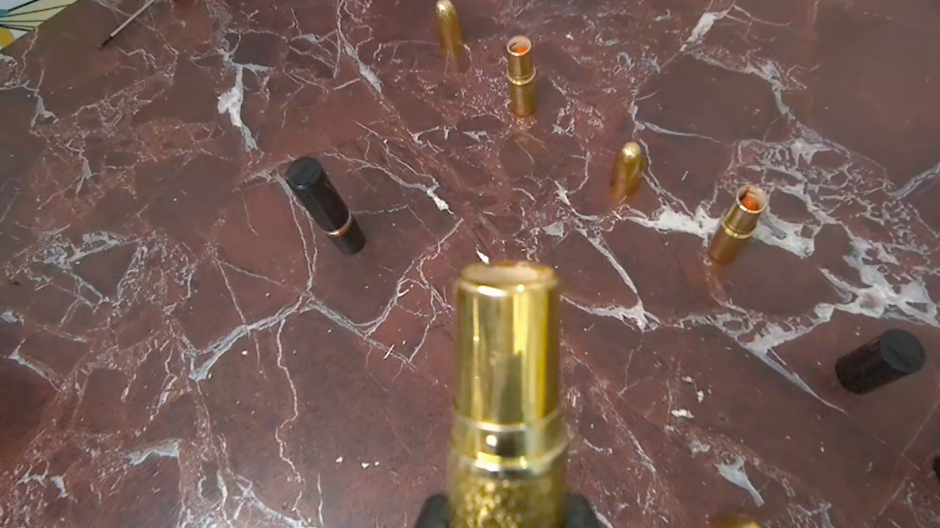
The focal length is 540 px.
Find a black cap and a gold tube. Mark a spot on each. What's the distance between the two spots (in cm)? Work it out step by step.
Black cap: at (892, 355), depth: about 25.5 cm
Gold tube: at (507, 464), depth: about 7.7 cm
Difference across the image: about 18.8 cm
Depth difference = 25.5 - 7.7 = 17.8 cm
Straight-line distance = sqrt(difference across the image^2 + depth difference^2) = sqrt(18.8^2 + 17.8^2) = 25.9 cm
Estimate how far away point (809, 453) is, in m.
0.280
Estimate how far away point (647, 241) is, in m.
0.342
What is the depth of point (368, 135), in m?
0.402
